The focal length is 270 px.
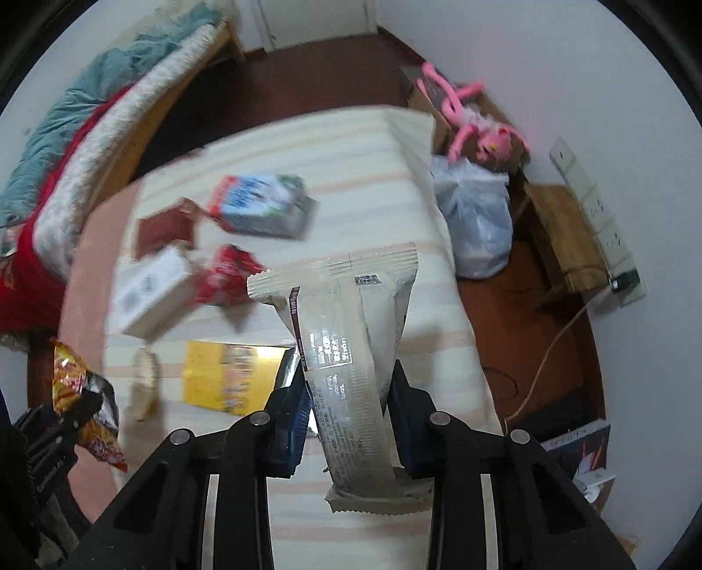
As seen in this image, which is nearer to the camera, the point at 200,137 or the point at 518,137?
the point at 518,137

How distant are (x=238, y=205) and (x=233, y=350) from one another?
0.412 ft

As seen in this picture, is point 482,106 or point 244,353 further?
point 482,106

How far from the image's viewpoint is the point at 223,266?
19.3 centimetres

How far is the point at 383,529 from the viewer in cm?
14.8

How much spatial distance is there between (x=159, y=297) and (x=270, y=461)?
20.3cm

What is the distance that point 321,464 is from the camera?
6.77 inches

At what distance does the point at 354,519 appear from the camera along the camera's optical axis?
0.15m

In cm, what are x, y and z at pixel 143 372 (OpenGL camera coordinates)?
(-20.7, -7.6, -21.0)

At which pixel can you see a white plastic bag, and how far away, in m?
(475, 224), 0.595 m

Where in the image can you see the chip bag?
(69, 373)

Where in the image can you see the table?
(351, 145)

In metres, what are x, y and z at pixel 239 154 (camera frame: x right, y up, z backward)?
(-0.139, 0.182, -0.291)

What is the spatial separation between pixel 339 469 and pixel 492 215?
0.67m

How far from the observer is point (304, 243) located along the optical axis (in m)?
0.23

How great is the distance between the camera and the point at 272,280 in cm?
9.6

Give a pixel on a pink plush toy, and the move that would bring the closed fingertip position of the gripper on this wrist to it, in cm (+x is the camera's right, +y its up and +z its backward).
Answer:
(473, 119), offset (34.1, 52.6, -43.3)

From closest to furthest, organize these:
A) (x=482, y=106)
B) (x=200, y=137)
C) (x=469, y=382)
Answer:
(x=469, y=382), (x=482, y=106), (x=200, y=137)

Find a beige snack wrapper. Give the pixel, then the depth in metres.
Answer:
(346, 351), 0.083 metres

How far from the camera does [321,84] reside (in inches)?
43.01

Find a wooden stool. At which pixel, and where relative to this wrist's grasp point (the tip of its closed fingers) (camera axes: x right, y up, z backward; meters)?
(565, 237), offset (0.470, 0.169, -0.308)

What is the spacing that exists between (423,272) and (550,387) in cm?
59.8

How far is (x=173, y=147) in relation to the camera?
993mm
